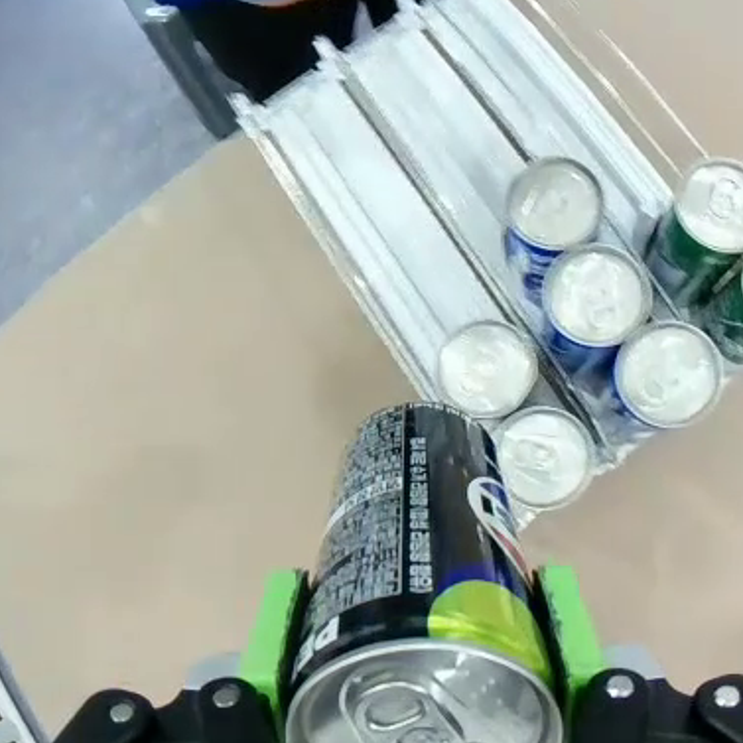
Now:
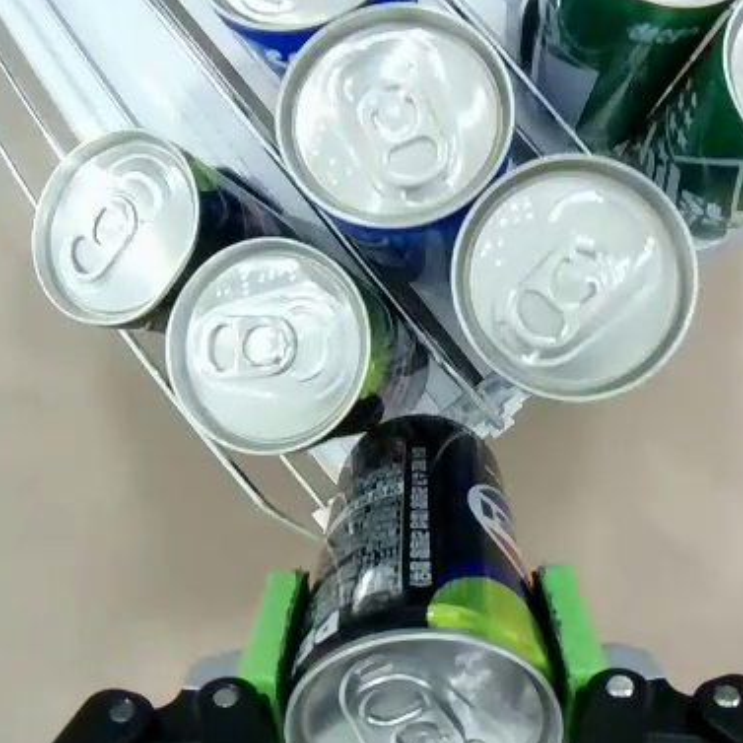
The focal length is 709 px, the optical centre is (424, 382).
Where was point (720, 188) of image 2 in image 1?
[742, 337]
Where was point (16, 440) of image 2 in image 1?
[281, 452]
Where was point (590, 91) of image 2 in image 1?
[681, 280]
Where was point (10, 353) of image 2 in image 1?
[285, 393]
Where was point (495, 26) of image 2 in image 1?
[626, 225]
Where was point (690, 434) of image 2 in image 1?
[725, 484]
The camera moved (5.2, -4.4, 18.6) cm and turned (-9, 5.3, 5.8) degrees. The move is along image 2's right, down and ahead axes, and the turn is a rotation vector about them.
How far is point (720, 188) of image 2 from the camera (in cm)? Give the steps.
In image 1: (742, 337)
Lens distortion: too large to triangulate
Depth by eye ≈ 17.5 cm
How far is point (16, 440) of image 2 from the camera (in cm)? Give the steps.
In image 1: (281, 452)
Lens distortion: too large to triangulate
Depth by eye ≈ 30.7 cm
